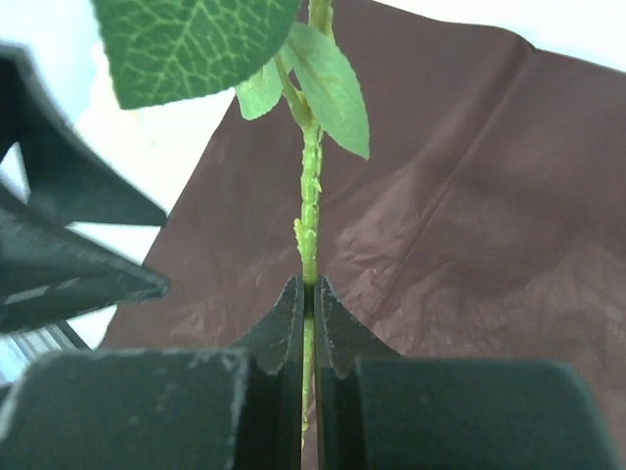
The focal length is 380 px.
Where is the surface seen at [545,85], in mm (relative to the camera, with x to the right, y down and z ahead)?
(175, -117, 287)

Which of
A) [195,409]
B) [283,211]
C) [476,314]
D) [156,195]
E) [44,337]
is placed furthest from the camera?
[44,337]

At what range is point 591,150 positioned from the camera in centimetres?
27.0

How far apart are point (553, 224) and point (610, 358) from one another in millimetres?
97

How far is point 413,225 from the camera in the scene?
0.333 m

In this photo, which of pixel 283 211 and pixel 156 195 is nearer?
pixel 283 211

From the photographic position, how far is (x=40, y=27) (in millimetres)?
567

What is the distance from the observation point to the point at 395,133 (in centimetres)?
34.2

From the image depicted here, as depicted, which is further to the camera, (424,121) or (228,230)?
(228,230)

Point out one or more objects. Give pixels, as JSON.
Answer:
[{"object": "pink rose stem", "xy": [309, 201]}]

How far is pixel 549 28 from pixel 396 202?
0.175 m

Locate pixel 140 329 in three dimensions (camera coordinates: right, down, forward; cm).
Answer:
(-21.9, 11.2, 47.8)

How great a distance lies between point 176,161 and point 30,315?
1.129 feet

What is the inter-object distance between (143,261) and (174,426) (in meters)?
0.507

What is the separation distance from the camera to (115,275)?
7.37 inches

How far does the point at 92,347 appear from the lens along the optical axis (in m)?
0.525

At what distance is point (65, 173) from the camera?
216 millimetres

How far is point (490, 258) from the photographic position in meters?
0.300
